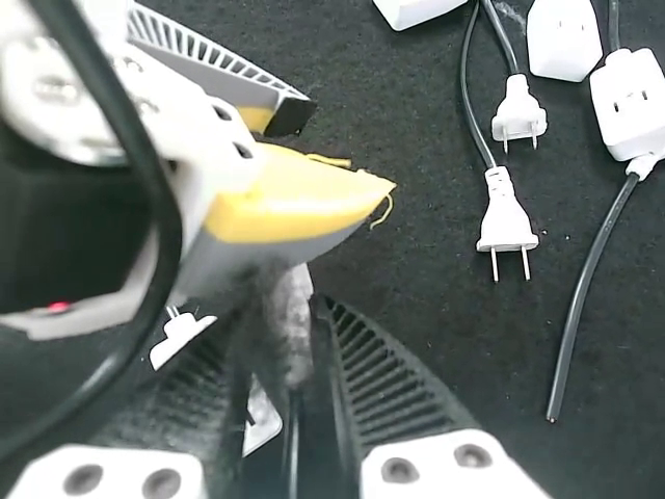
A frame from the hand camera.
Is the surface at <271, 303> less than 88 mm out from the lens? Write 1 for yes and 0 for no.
0
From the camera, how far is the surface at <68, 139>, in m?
0.062 m.
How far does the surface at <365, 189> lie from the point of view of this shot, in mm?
117 mm.
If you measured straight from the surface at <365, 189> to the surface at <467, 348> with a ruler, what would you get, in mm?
107 mm.
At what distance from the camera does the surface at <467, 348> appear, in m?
0.194 m.
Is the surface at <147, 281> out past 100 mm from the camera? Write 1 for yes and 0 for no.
0
